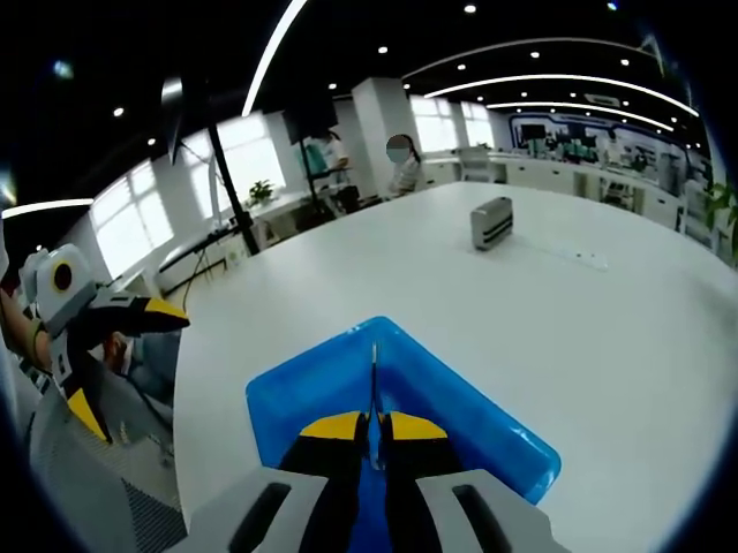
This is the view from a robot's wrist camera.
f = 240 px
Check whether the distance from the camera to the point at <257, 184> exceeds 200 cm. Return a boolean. true
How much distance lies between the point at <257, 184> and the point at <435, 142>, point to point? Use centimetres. approx. 403 cm
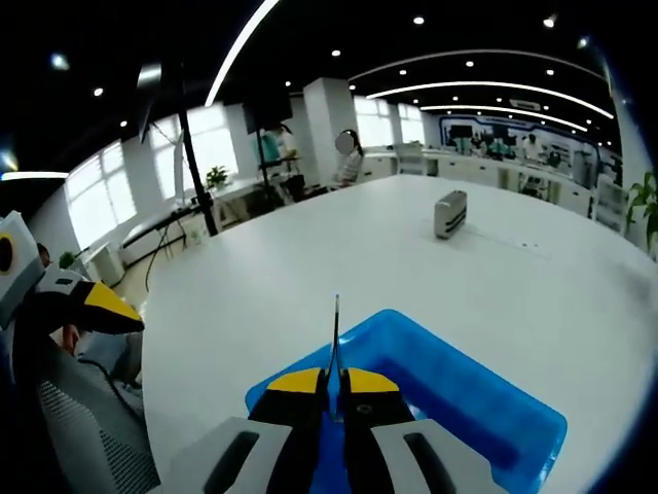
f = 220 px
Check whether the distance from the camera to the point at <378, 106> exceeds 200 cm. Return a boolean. true
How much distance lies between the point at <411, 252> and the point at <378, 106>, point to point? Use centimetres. approx. 611 cm
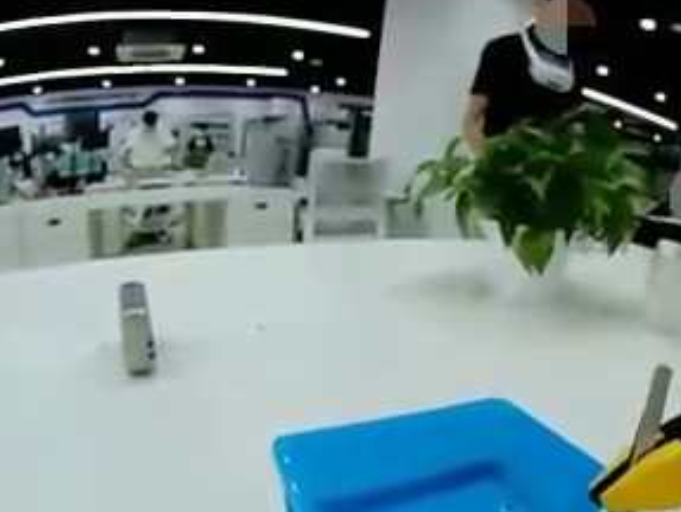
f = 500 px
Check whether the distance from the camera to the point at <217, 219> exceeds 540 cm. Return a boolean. false
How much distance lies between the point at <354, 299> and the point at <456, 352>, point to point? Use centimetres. approx. 24 cm
